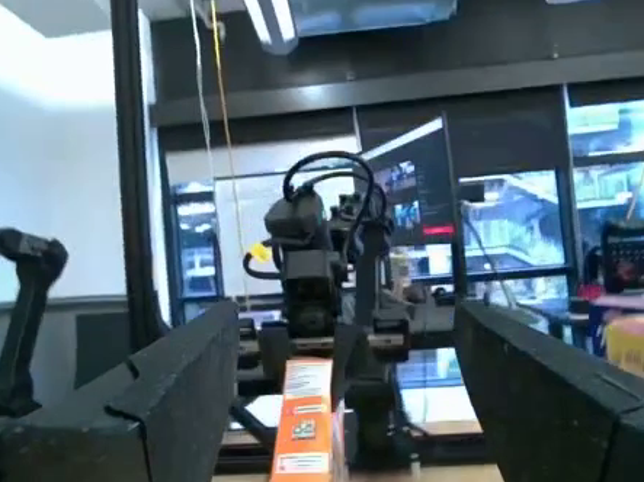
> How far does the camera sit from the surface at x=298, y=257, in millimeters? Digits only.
451
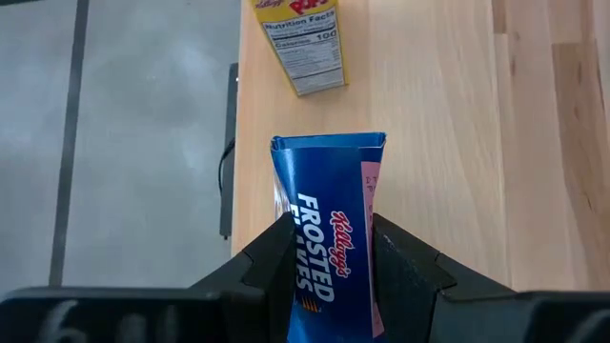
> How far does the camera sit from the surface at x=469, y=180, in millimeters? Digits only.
212
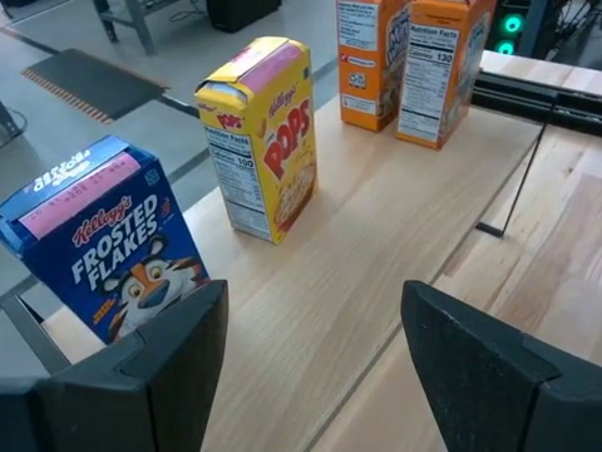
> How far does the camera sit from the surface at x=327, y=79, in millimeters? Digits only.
2640
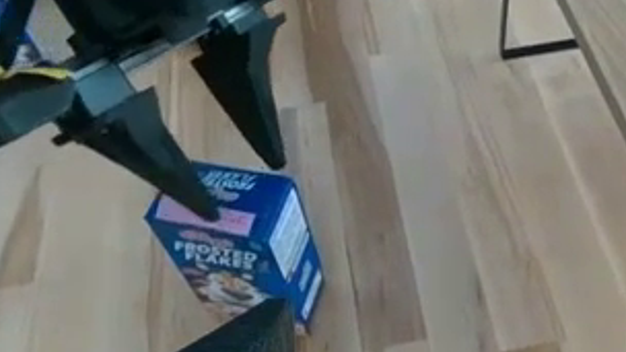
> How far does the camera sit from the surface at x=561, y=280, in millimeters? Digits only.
436
